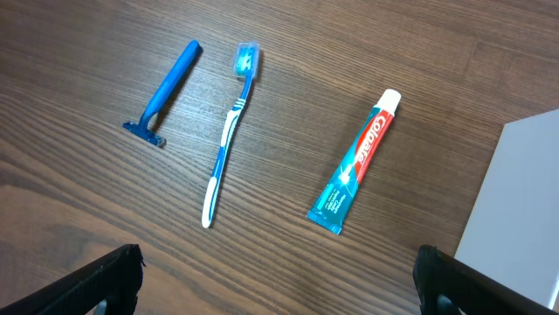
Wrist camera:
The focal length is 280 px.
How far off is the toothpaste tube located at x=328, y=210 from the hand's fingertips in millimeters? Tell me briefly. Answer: Looks like 176 mm.
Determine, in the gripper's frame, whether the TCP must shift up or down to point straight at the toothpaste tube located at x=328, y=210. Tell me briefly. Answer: It's down.
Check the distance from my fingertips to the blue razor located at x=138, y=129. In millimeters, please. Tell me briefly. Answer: 237 mm from the fingertips.
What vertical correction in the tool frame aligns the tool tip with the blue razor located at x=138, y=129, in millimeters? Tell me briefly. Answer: Move the gripper 25 mm down.
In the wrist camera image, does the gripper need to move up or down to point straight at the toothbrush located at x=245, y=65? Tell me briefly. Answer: Up, as the camera sees it.
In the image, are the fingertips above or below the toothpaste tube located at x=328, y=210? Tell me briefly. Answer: In the image, the fingertips are below the toothpaste tube located at x=328, y=210.
